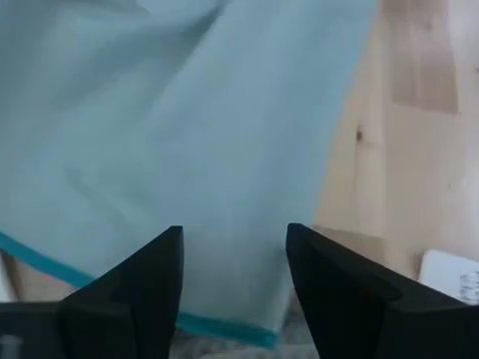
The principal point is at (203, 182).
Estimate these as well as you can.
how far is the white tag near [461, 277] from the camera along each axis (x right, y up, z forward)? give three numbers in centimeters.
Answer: (11.4, -4.2, 14.1)
